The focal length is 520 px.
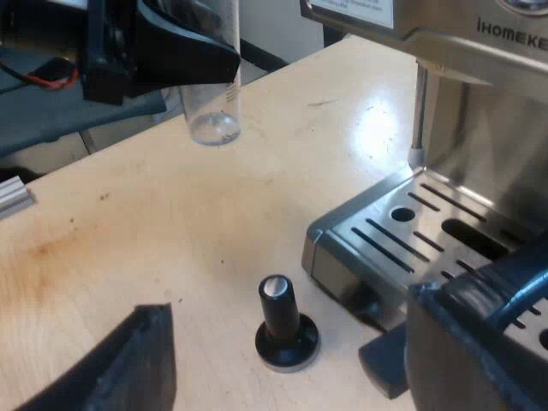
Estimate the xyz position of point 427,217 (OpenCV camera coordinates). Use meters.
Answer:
(0.117, 0.002, 0.422)

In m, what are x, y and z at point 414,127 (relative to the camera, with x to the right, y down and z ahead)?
(0.108, -0.071, 0.425)

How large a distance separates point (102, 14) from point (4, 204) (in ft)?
1.336

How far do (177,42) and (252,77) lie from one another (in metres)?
2.249

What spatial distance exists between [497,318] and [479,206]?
0.718 ft

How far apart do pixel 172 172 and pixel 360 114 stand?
24.6 cm

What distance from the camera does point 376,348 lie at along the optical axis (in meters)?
0.219

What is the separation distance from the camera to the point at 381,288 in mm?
379

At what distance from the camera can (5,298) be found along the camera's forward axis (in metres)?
0.503

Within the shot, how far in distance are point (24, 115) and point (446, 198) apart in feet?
4.149

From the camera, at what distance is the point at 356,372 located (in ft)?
1.278

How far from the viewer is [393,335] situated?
223 millimetres

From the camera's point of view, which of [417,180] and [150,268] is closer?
[417,180]

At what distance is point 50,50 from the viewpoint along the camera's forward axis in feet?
0.995

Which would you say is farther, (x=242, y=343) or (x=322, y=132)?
(x=322, y=132)

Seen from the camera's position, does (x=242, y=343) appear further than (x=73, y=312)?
No

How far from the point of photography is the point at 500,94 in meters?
0.365

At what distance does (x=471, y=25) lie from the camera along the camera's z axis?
22.6cm

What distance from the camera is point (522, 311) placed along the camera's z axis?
231 millimetres

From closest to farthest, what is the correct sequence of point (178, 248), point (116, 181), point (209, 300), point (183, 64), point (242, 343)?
point (183, 64)
point (242, 343)
point (209, 300)
point (178, 248)
point (116, 181)

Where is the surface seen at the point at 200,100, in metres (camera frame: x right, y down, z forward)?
(-0.056, -0.080, 0.365)

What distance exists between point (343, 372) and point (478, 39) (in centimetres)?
25.6

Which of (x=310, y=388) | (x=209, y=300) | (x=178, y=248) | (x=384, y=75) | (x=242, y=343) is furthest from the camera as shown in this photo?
(x=384, y=75)
